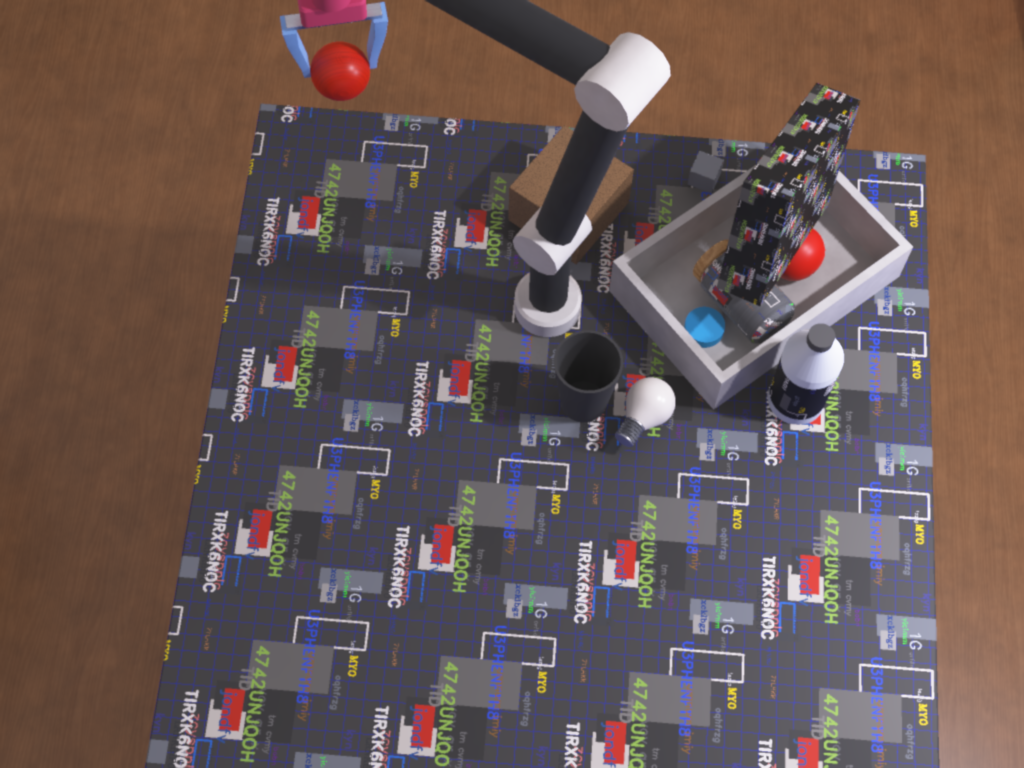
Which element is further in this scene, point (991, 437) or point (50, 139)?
point (50, 139)

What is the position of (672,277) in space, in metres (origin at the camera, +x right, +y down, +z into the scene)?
(0.198, -0.131, 2.067)

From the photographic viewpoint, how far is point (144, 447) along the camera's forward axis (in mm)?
2864

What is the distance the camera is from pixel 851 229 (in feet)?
6.837

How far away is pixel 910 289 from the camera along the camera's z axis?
206.7 centimetres

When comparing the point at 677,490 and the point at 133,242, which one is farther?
the point at 133,242

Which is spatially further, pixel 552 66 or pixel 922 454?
pixel 922 454

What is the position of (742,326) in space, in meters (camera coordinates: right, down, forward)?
(0.275, -0.069, 1.997)

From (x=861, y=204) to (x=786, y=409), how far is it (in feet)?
0.905

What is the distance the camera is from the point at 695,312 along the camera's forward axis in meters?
2.030

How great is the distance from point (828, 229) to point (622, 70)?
2.163ft

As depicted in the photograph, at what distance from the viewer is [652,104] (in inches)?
124.71

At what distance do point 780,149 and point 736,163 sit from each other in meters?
0.282

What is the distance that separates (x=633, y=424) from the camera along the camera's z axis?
1.944 m

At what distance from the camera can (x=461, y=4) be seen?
158.7 centimetres

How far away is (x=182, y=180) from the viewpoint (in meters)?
3.086

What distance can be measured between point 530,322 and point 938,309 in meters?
1.234
